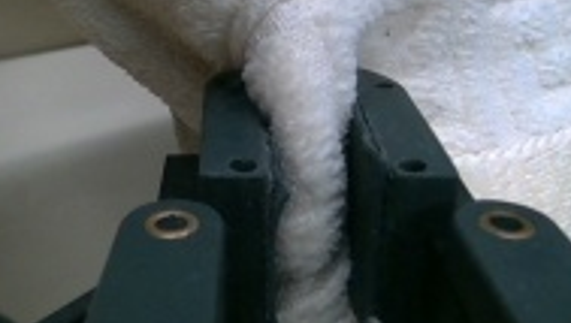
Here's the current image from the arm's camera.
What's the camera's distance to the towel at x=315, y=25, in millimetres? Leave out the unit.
93
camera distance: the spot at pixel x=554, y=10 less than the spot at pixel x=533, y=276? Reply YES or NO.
NO
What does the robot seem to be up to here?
It seems to be gripping a white towel between its fingers.
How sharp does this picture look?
Rather soft and slightly blurry
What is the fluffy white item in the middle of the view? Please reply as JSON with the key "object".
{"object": "towel"}
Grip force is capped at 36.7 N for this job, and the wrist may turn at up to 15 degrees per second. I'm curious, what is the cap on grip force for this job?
36.7 N
